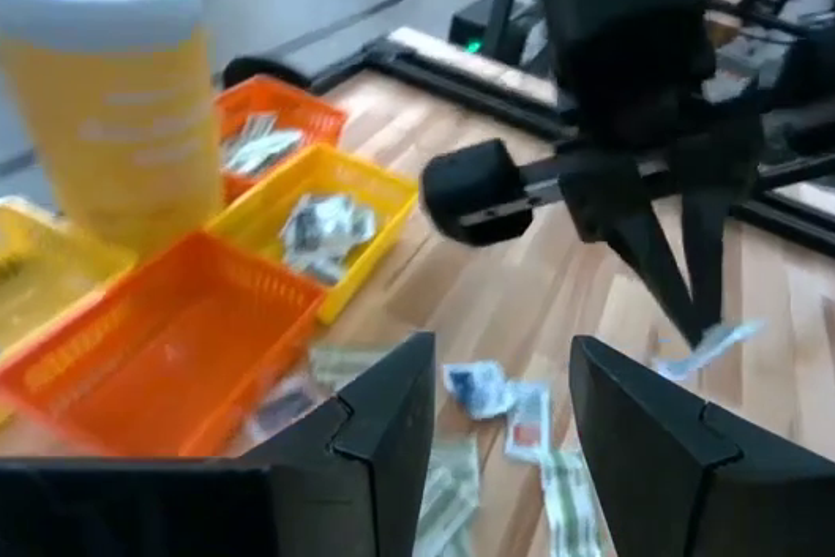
<question>Are the jaws nearer the orange basket located at [146, 376] or the yellow basket located at [324, 171]?</question>
<answer>orange basket</answer>
